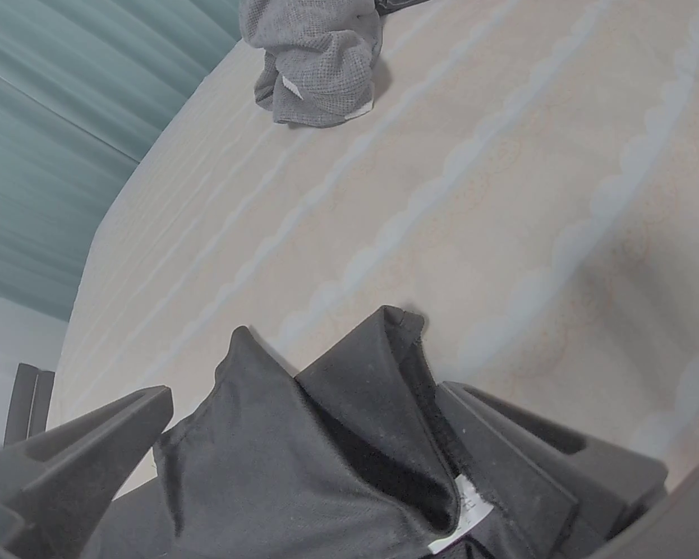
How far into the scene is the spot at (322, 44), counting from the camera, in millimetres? 187 millimetres
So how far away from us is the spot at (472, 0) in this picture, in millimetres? 196 millimetres
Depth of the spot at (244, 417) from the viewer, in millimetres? 172 millimetres
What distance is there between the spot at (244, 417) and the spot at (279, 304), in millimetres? 79 millimetres
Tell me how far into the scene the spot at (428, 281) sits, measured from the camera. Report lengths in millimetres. 148 millimetres
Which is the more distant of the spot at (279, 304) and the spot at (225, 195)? The spot at (225, 195)
